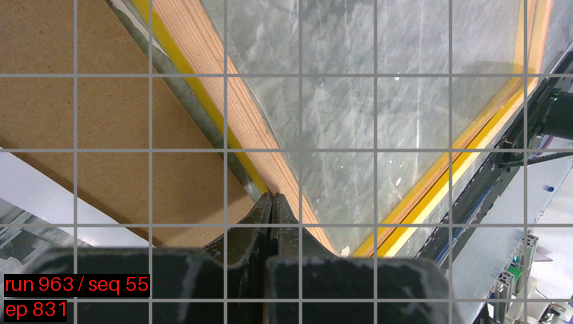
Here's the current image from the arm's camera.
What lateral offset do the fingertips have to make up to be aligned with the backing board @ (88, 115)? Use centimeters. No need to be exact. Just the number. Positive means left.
7
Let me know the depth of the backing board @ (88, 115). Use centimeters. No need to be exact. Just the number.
10
